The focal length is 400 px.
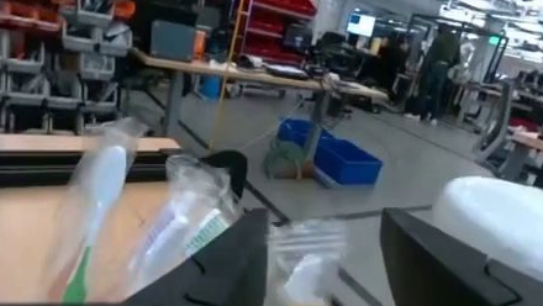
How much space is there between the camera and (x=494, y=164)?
3077 millimetres

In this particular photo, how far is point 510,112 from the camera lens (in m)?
2.981

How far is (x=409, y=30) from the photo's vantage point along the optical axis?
196.38 inches

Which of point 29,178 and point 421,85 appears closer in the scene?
point 29,178

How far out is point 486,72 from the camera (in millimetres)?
4690

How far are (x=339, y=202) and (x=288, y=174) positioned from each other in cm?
46.2

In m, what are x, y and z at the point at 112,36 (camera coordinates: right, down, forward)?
(-0.762, -0.561, 1.944)

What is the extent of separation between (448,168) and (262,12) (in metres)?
2.682

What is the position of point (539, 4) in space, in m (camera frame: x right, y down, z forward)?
(3.033, -1.680, 4.366)

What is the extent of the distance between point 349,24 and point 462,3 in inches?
54.85

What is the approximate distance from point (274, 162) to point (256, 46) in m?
2.047

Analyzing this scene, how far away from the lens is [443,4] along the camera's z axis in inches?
196.37

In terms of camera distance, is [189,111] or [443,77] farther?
[443,77]

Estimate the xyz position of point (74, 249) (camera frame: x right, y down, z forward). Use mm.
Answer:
(-107, 53, 219)

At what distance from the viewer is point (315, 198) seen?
2.734 meters

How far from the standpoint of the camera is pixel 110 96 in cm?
206.6

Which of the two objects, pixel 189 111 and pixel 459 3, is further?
pixel 459 3

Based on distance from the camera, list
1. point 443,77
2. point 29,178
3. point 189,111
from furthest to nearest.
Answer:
1. point 443,77
2. point 189,111
3. point 29,178

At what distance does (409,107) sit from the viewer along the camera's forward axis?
5045mm

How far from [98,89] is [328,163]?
1725 millimetres

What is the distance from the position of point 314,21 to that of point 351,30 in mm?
487

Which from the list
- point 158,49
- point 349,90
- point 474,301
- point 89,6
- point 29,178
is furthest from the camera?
point 349,90

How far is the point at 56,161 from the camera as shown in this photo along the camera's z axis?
547 mm
